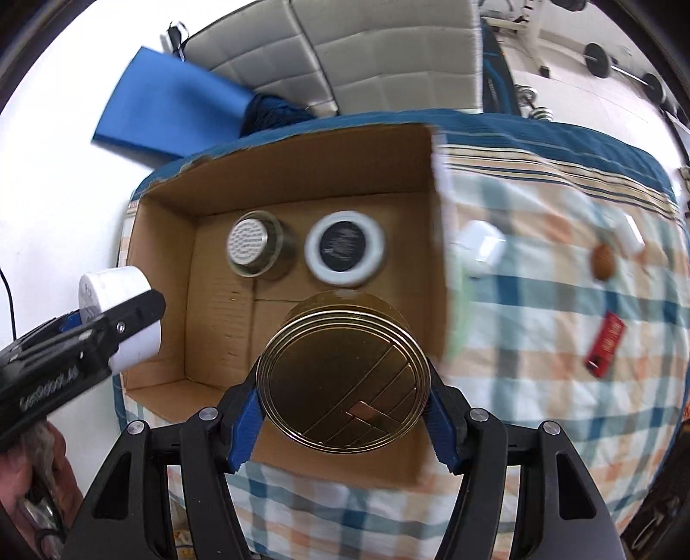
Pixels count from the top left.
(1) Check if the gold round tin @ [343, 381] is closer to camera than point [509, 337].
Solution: yes
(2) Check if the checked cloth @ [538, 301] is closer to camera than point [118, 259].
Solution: yes
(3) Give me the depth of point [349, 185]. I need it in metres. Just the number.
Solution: 0.256
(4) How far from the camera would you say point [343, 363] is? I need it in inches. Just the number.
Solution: 3.6
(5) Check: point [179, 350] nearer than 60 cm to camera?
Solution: yes
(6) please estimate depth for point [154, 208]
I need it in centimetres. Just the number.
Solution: 27.2
